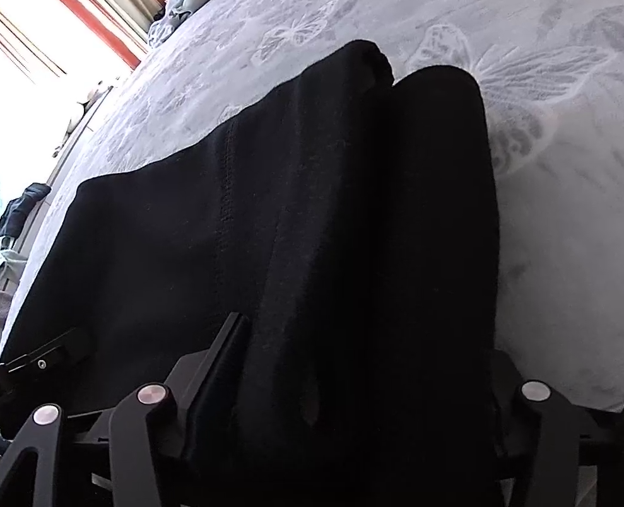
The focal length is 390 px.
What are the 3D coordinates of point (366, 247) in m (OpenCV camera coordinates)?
(0.015, -0.002, 0.109)

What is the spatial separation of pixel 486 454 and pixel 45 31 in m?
2.677

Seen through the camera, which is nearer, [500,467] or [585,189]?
[500,467]

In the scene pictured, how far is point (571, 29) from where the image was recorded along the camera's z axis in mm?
144

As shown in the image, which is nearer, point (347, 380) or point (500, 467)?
point (500, 467)

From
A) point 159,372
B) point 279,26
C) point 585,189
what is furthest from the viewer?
point 279,26

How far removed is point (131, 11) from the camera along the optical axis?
1.806m

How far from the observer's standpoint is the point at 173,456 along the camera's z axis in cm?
6.8

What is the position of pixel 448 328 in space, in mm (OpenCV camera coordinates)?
(34, 19, 92)

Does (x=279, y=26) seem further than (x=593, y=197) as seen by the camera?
Yes

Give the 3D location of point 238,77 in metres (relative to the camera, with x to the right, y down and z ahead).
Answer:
(-0.078, -0.177, 0.363)

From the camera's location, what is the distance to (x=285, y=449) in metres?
0.083

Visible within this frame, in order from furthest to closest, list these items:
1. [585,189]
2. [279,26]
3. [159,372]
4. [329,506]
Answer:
[279,26]
[159,372]
[585,189]
[329,506]

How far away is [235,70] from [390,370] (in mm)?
383

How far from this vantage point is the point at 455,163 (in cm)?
11.3

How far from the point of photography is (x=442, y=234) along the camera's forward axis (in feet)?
0.341

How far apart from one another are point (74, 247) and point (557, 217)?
283 mm

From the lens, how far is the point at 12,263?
116.0 cm

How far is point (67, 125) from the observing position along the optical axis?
1.661 meters

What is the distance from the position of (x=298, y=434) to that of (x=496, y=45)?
20.5 cm

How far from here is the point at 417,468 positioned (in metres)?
0.077

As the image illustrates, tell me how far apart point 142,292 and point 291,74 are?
207mm

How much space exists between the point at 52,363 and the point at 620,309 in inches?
10.14
